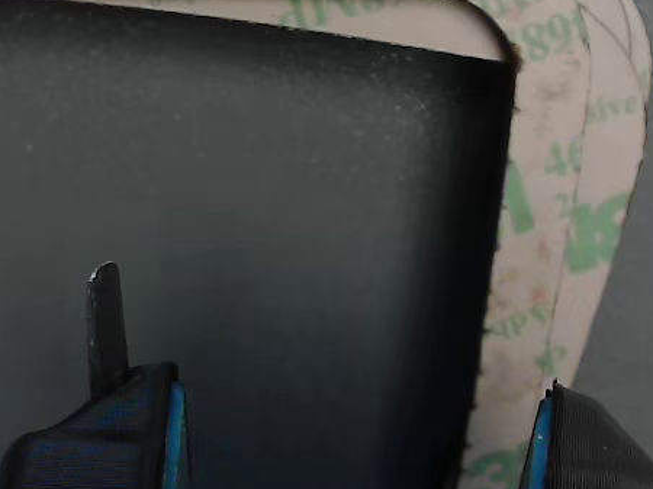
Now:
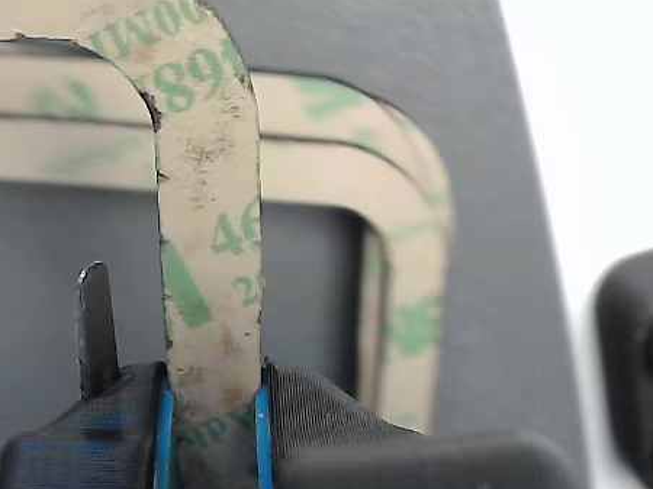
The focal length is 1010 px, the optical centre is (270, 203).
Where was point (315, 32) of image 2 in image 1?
out of view
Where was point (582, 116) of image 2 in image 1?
out of view
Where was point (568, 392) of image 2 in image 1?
out of view
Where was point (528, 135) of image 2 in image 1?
out of view
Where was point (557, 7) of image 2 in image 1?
out of view
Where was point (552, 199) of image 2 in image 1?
out of view
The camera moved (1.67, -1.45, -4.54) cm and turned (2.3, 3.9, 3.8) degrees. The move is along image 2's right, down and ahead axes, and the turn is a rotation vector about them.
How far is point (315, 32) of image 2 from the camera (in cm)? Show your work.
In image 1: out of view, so can't triangulate
Depth by eye ≈ 19.9 cm
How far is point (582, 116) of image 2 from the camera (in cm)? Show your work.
In image 1: out of view, so can't triangulate
Depth by eye ≈ 21.1 cm
